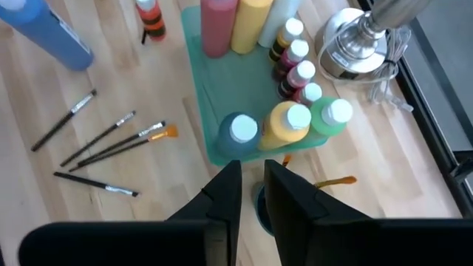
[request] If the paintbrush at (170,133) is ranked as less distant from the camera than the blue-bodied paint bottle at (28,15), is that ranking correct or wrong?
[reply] wrong
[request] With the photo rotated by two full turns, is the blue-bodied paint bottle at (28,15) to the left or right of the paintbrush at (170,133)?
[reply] left
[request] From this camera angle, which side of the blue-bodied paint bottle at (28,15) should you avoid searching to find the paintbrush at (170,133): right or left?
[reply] left
